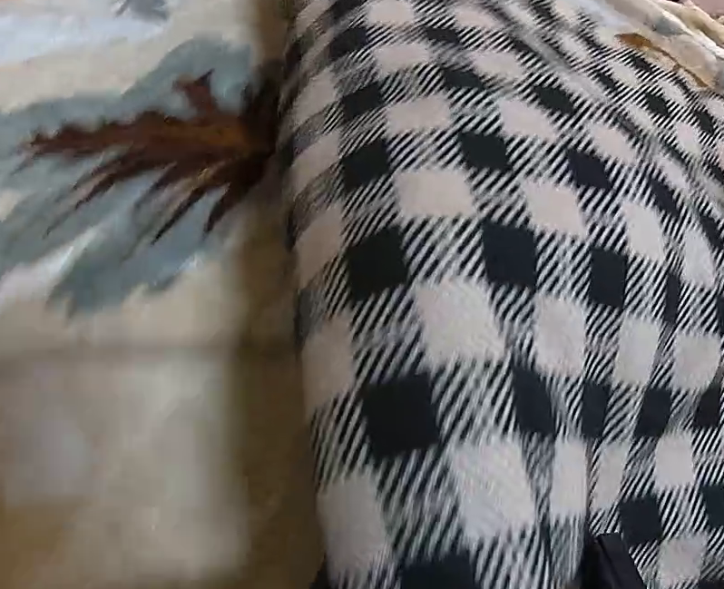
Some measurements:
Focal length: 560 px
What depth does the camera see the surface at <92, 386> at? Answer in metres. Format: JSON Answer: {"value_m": 0.129}
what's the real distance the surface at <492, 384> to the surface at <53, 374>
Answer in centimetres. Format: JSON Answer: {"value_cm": 10.8}
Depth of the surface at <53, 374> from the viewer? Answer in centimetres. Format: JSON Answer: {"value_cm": 12.7}
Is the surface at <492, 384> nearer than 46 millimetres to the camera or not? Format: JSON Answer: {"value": false}
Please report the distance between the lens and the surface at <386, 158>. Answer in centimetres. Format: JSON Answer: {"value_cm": 12.2}
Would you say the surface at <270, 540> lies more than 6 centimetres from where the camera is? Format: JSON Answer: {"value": true}
